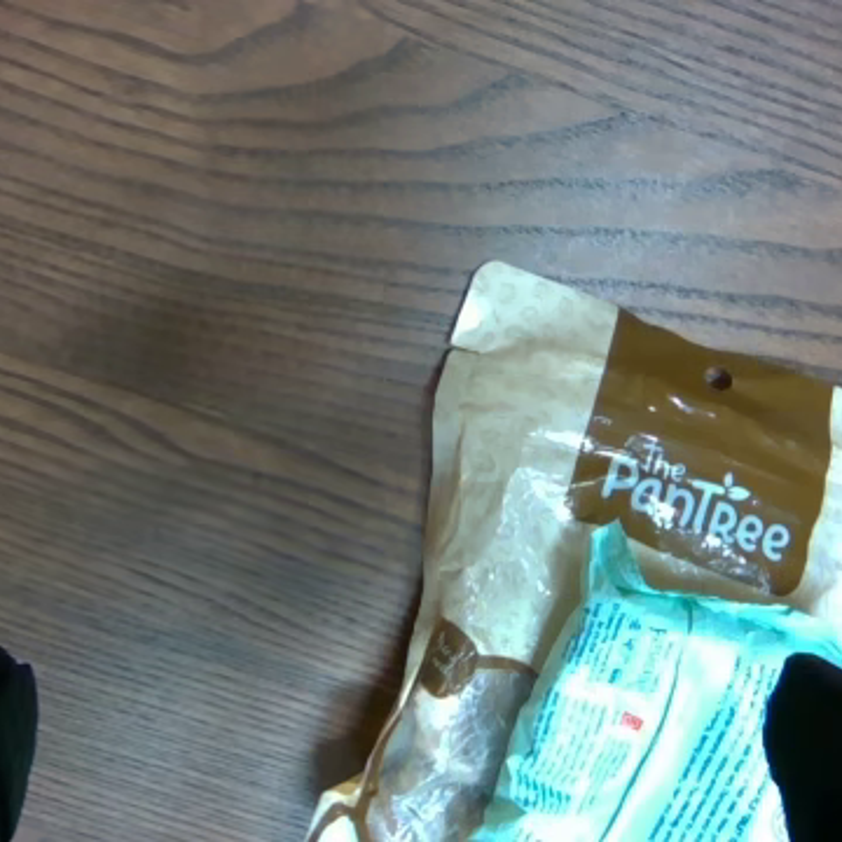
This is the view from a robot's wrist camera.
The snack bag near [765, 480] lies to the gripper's right.
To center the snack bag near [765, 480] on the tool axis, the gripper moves 0.106 m to the right and 0.034 m down.
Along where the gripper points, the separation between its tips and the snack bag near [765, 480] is 0.111 m.
